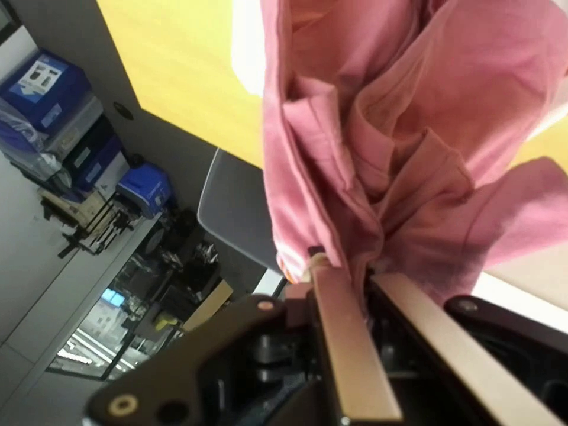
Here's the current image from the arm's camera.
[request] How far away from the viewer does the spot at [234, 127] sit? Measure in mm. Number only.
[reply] 908
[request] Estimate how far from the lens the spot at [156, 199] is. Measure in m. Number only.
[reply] 4.714
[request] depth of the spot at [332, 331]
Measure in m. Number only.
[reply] 0.099
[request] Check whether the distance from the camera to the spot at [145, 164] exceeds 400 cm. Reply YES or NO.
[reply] YES
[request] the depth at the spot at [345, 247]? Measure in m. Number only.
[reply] 0.143
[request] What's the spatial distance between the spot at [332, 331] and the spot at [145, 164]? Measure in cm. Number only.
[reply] 497.4
